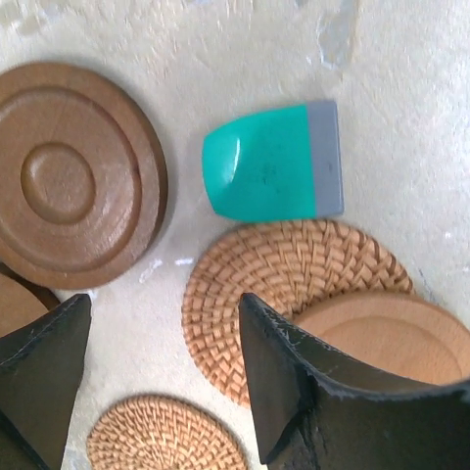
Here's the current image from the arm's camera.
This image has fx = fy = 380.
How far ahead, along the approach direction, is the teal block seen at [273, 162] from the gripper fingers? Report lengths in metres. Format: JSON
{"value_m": 0.037}
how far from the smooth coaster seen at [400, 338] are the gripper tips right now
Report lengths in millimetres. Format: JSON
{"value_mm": 106}
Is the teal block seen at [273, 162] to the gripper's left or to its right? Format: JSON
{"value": "right"}
